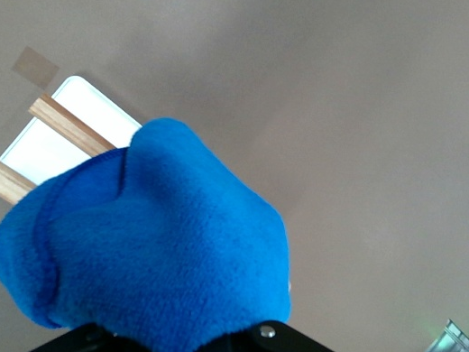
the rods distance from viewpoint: 8.2 inches
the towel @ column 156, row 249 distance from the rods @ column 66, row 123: 5.3 inches
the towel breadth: 3.6 inches
